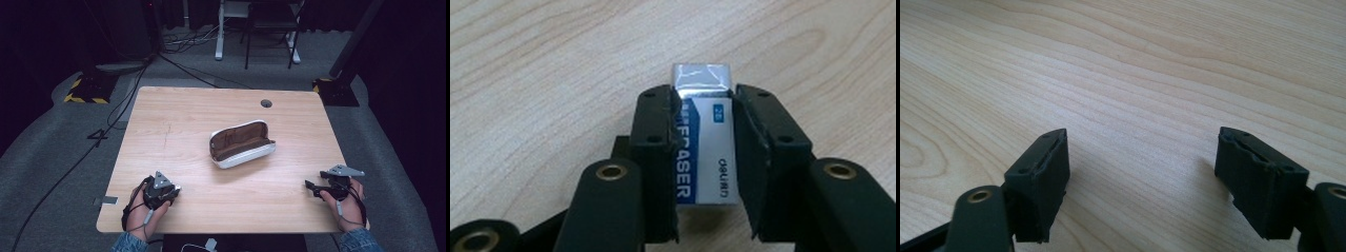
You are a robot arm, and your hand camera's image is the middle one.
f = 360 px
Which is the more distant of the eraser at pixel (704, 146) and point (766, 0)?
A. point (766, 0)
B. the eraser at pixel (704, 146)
A
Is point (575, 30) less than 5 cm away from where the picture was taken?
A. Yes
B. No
B
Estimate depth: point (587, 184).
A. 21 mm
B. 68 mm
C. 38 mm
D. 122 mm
B
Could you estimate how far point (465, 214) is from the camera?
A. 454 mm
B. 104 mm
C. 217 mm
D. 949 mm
B
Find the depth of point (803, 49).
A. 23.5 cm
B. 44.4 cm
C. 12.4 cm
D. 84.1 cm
C
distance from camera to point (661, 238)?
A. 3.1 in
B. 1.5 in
A
